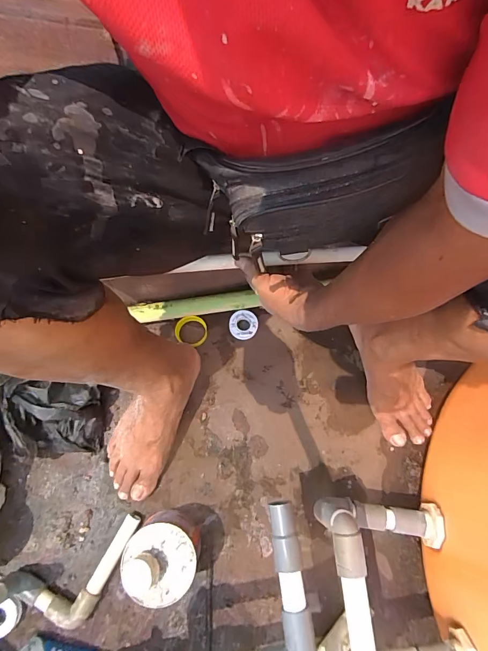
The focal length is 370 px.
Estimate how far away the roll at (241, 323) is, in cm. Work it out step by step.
Edge pixels: (243, 309), (243, 341)
Actual size ~ 5.9 cm
Size in the image = 341 - 309 = 32 px
Distance = focal length * actual size / size in the image = 370 * 5.9 / 32 = 68.2 cm
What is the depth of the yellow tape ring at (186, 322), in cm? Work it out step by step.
Edge pixels: (174, 331), (208, 331)
Actual size ~ 6.2 cm
Size in the image = 208 - 174 = 34 px
Distance = focal length * actual size / size in the image = 370 * 6.2 / 34 = 67.5 cm
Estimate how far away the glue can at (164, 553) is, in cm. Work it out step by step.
Edge pixels: (160, 511), (160, 608)
Actual size ~ 14.0 cm
Size in the image = 608 - 511 = 97 px
Distance = focal length * actual size / size in the image = 370 * 14.0 / 97 = 53.4 cm
